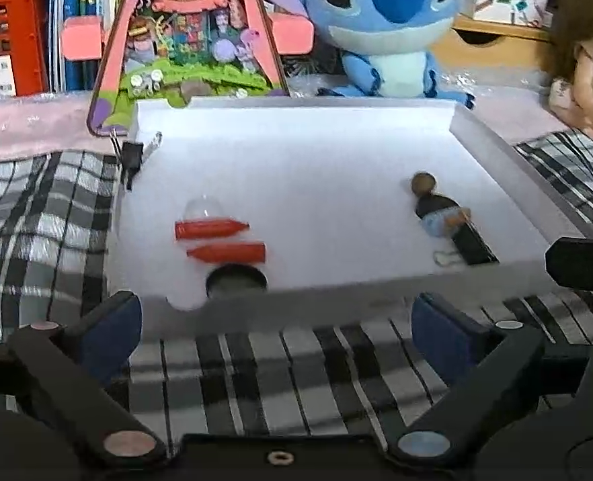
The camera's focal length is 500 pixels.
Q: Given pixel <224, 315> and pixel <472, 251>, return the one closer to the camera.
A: The closer one is pixel <224, 315>.
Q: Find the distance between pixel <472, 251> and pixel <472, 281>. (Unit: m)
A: About 0.055 metres, straight-line.
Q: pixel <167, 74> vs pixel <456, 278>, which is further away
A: It's pixel <167, 74>.
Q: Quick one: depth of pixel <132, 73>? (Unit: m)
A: Its depth is about 0.400 metres.
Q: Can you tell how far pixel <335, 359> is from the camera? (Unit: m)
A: Approximately 0.252 metres.
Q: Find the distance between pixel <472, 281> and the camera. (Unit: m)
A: The camera is 0.270 metres from pixel <472, 281>.
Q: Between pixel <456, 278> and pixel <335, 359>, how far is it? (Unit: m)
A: Close to 0.079 metres.
